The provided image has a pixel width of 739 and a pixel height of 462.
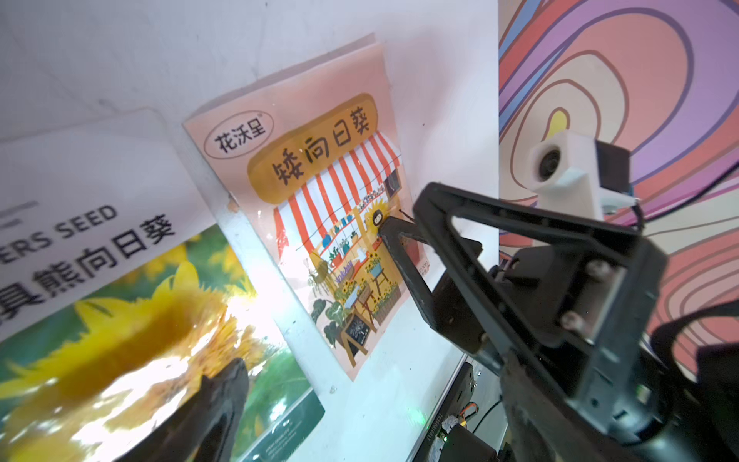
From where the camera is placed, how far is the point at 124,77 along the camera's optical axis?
0.255ft

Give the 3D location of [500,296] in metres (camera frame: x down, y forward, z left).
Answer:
(0.026, 0.103, -0.052)

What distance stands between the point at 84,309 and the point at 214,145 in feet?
0.208

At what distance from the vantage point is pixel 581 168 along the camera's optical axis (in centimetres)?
14.9

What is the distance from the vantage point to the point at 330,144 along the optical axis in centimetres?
13.7

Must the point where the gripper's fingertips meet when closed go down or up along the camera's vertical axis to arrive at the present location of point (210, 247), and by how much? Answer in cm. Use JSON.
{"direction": "up", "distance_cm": 4.3}

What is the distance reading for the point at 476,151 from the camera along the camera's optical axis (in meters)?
0.272

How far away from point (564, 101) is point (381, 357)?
36.0 centimetres

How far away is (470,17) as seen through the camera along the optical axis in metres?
0.215

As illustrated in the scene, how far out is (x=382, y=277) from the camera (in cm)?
19.2

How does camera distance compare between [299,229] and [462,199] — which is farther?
[299,229]

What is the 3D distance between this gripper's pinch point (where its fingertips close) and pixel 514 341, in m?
0.055

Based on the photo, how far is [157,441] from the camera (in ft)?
0.202

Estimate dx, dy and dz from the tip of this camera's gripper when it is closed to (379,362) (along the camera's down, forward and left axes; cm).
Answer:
(5.2, 11.4, -0.7)

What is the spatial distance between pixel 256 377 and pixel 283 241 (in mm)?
65

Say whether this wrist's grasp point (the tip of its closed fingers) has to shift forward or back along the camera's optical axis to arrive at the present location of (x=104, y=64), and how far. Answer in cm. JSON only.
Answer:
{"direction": "back", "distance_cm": 2.1}

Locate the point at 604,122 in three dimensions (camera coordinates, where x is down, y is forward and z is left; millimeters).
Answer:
(-117, 308, -280)

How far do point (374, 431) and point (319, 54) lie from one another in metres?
0.262

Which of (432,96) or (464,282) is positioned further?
(432,96)

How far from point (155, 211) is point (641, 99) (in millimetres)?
434

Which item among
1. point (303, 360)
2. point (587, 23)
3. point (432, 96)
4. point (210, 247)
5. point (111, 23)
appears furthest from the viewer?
point (587, 23)

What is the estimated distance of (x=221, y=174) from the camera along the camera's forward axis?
4.00 inches

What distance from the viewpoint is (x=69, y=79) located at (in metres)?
0.070

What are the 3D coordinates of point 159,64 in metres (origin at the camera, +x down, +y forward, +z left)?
(-0.049, 0.083, 0.068)

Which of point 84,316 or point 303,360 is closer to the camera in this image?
point 84,316

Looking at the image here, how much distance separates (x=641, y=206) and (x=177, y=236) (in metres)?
0.468

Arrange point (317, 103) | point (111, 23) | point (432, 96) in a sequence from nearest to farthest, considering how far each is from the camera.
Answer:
point (111, 23) < point (317, 103) < point (432, 96)
